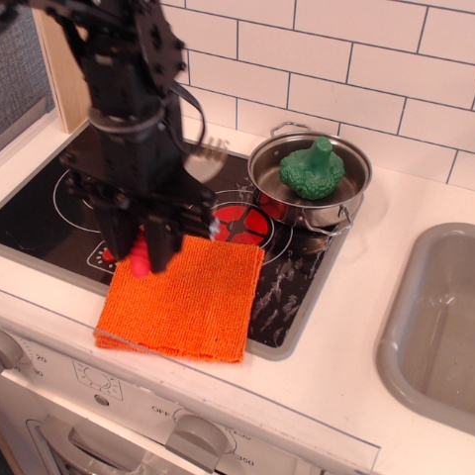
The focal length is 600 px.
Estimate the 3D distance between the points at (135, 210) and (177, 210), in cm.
2.9
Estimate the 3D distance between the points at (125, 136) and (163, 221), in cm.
5.9
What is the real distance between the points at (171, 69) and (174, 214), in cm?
8.3
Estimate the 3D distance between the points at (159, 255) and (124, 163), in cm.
6.6
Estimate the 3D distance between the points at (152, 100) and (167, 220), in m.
0.069
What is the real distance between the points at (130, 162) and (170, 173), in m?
0.031
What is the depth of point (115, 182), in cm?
34.6
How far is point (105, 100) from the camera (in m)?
0.306
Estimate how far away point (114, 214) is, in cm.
36.8
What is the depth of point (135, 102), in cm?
30.1
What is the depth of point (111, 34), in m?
0.309
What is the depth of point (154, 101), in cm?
31.9
